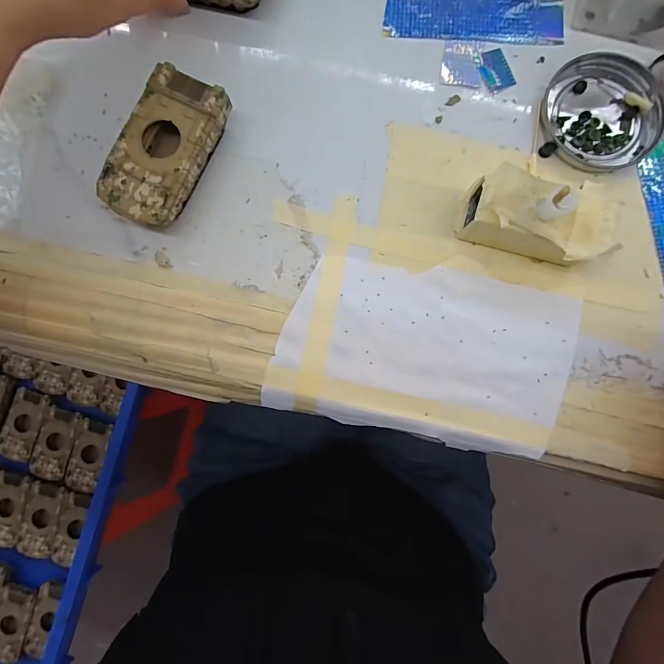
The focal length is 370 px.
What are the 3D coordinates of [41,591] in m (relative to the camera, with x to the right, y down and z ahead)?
(-0.383, 0.342, 0.482)

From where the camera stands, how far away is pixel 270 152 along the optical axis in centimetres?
25.2

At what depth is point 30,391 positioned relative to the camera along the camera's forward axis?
510mm

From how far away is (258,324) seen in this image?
0.779 ft

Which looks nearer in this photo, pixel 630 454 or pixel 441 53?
pixel 630 454

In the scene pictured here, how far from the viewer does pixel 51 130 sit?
0.255 metres

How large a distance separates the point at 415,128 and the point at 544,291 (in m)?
0.141

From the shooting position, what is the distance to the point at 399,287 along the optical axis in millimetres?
242

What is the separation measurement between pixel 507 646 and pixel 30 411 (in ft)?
3.804

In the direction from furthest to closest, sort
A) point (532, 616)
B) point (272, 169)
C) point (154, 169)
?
1. point (532, 616)
2. point (272, 169)
3. point (154, 169)

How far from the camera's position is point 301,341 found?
238 millimetres

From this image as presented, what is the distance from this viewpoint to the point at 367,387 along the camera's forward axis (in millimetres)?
238

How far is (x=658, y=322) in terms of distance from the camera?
237 millimetres

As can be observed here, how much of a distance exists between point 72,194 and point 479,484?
0.453 meters

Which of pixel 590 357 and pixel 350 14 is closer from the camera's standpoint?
pixel 590 357

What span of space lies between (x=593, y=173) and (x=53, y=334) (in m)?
0.376

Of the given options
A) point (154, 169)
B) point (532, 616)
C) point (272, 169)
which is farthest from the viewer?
point (532, 616)

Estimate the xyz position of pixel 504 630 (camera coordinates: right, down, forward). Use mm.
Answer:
(436, 757, 928)

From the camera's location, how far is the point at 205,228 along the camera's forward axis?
249 mm

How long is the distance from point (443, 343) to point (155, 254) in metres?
0.202

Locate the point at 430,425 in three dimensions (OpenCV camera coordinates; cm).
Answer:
(6.3, 6.0, 23.4)

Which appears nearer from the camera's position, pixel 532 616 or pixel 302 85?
pixel 302 85

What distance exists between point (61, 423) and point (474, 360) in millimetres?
551
